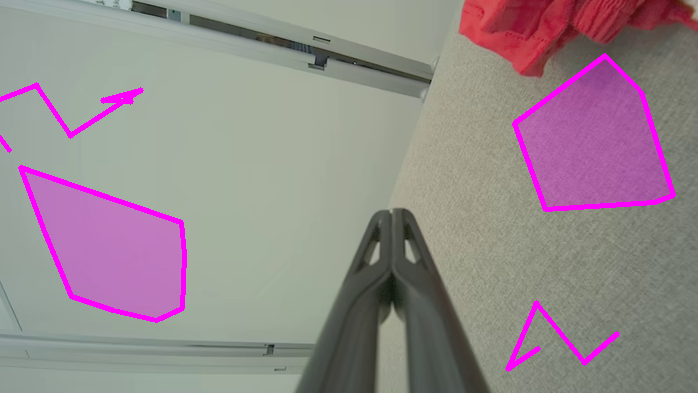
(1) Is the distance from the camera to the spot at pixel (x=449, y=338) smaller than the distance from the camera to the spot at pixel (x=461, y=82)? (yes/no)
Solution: yes
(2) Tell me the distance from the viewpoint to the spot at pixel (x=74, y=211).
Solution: 0.901m
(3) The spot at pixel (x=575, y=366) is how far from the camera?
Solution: 0.164m
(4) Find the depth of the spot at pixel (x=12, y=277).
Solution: 1.006m
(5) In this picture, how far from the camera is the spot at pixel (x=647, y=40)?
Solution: 0.147m
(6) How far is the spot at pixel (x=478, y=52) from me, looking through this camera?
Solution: 0.307m
